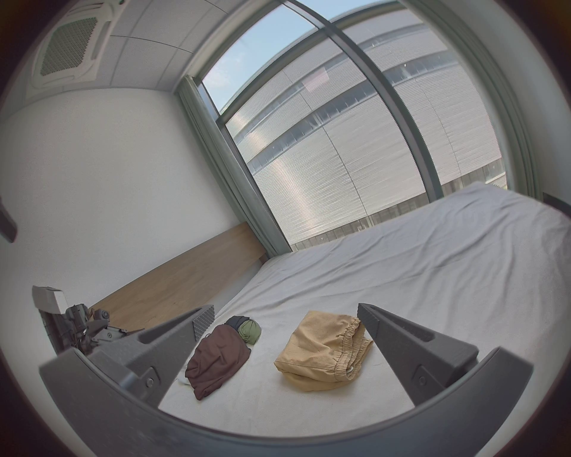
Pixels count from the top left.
Which is farther out, the spot at pixel column 268, row 353 or the spot at pixel column 292, row 236?
The spot at pixel column 292, row 236.
How much is the distance from the spot at pixel column 263, row 283 to the spot at pixel column 261, row 276?
15.6 centimetres.
Depth reading at the spot at pixel column 307, row 107?
109.4 centimetres.
Between the spot at pixel column 288, row 203 and the spot at pixel column 261, row 276, what's closest to the camera?
The spot at pixel column 261, row 276.
Is the distance from the camera to the spot at pixel column 278, row 366 greater than the distance to the spot at pixel column 263, row 283? Return a boolean.
False
Estimate how far the spot at pixel column 288, row 203 lies from the spot at pixel column 307, row 107 in the physical scene.
87.9 centimetres.
Now find how far the spot at pixel column 268, row 353 is from the spot at pixel column 278, row 366.
14.6 centimetres.
